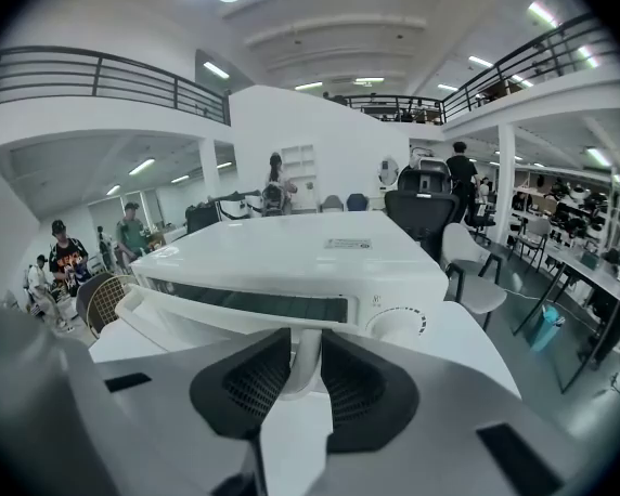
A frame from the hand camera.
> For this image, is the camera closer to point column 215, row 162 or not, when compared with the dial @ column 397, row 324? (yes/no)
no
